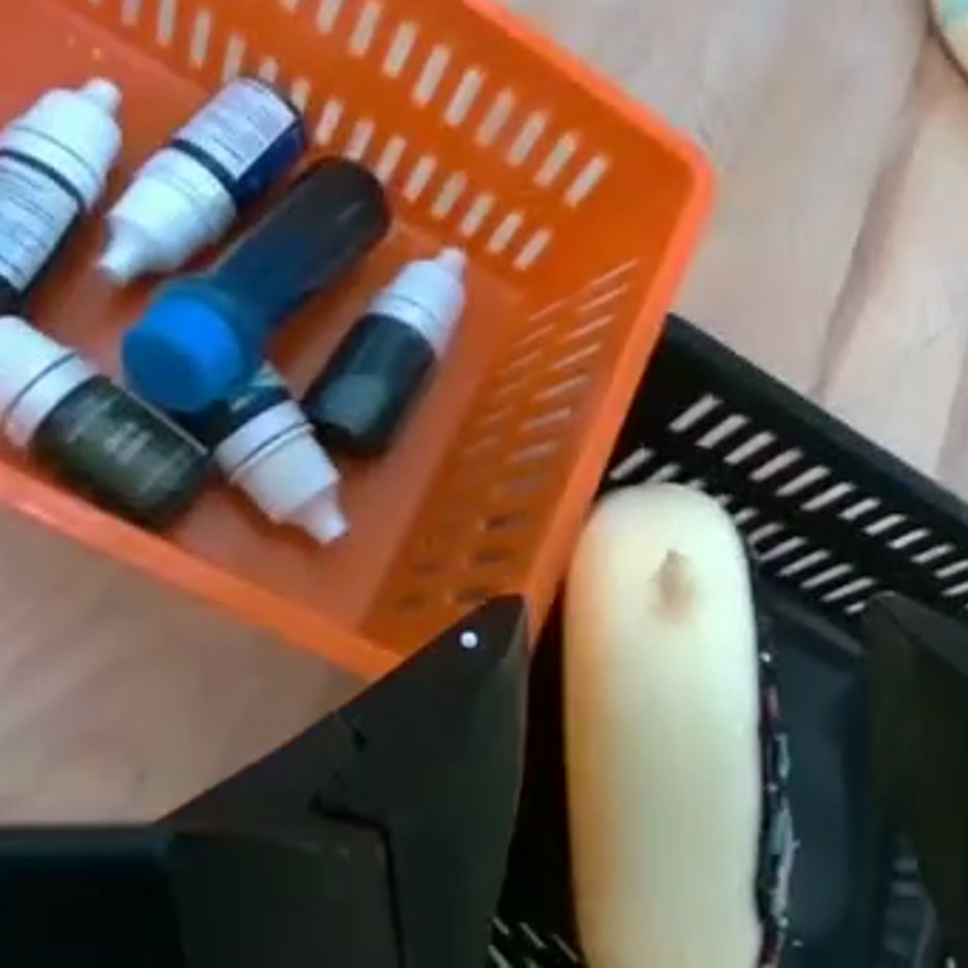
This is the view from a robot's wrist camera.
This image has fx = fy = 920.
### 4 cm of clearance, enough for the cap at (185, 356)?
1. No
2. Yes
2

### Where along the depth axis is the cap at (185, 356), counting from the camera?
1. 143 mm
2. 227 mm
1

